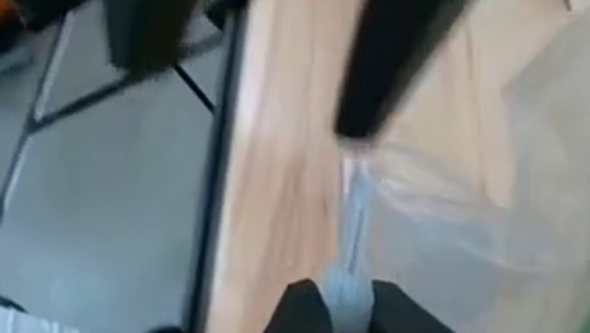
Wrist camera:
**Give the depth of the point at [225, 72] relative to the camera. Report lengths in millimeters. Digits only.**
412

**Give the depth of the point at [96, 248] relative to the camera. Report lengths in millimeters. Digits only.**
1796

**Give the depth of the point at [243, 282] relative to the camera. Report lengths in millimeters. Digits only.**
311

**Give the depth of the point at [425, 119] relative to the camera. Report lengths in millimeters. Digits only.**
295

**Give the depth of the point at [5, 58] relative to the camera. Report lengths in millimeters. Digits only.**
2830

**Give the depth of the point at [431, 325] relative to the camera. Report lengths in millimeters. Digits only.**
83

